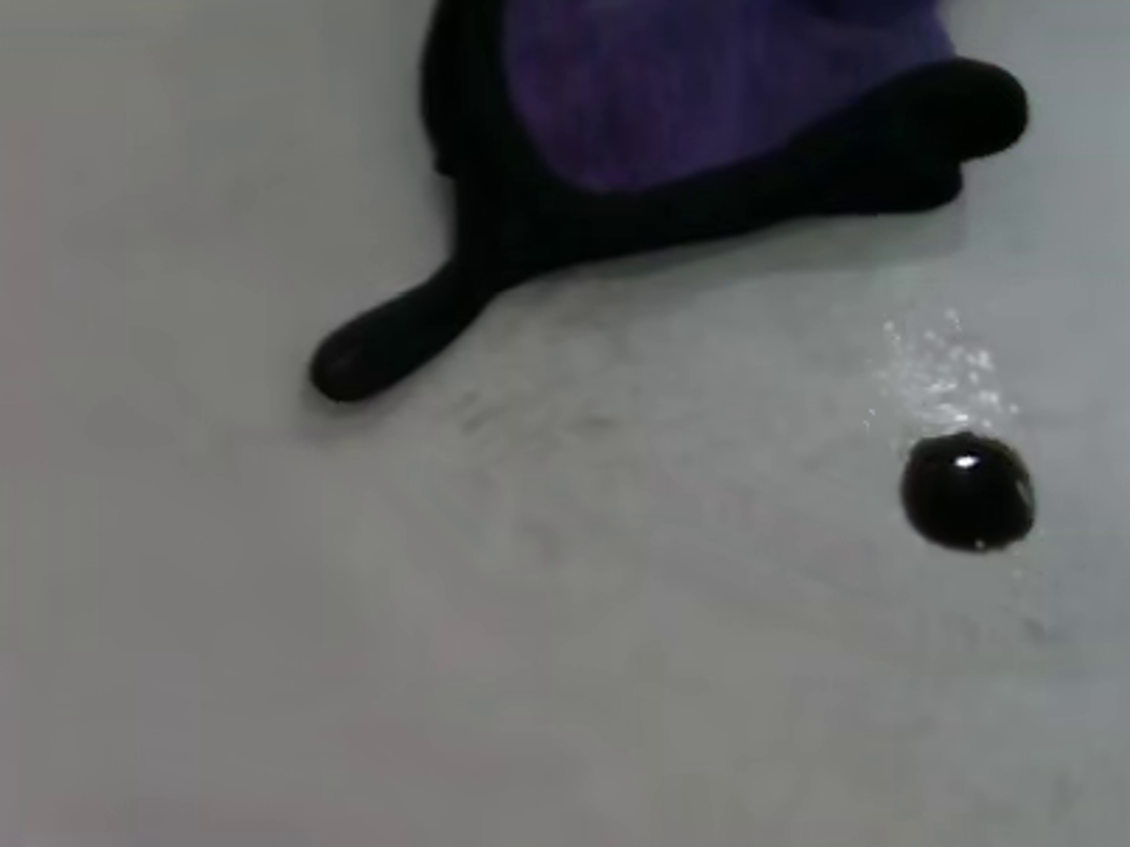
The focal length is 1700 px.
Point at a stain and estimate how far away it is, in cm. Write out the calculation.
Pixel: (971, 492)
Endpoints: (901, 490), (1033, 490)
Size in the image = 1033 − 901 = 132 px
Actual size ≈ 2.4 cm
Distance from the camera = focal length × actual size ÷ size in the image = 1700 × 2.4 ÷ 132 = 30.9 cm
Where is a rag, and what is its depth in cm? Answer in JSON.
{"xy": [691, 79], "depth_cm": 35.7}
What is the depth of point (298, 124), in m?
0.373
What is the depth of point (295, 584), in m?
0.336
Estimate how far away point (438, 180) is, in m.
0.366
